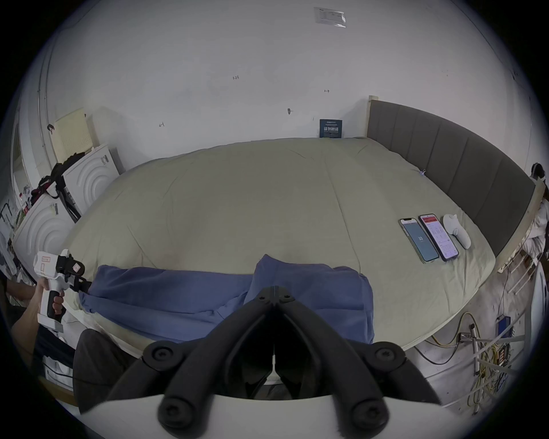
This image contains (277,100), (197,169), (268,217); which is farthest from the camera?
(277,100)

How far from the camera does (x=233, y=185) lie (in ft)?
1.789

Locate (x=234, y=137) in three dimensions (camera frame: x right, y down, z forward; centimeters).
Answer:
(-29.5, -61.1, 108.2)

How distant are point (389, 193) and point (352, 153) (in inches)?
13.61

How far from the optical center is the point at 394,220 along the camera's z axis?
1.212ft

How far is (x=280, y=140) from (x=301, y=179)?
60.0 centimetres

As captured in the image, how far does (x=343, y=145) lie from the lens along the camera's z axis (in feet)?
2.697

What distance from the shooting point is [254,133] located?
107.3 cm

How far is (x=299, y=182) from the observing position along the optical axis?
529 mm

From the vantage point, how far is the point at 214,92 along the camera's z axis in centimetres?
84.5

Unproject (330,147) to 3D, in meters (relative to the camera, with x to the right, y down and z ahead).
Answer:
(0.309, -0.400, 0.802)

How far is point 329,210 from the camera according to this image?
41.8cm

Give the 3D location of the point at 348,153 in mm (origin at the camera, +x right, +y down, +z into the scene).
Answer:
(368, -326, 709)

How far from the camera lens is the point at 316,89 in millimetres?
864

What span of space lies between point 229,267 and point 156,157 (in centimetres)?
138.8

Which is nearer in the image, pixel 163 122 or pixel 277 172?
pixel 277 172

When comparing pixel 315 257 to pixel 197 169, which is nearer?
pixel 315 257

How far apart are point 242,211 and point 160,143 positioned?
1.214 m

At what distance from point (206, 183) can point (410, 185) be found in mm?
784

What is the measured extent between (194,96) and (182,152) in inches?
18.16

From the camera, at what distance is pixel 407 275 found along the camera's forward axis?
9.97 inches

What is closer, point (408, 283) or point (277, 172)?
point (408, 283)

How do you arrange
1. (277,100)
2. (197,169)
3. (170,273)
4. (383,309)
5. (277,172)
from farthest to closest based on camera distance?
1. (277,100)
2. (197,169)
3. (277,172)
4. (170,273)
5. (383,309)
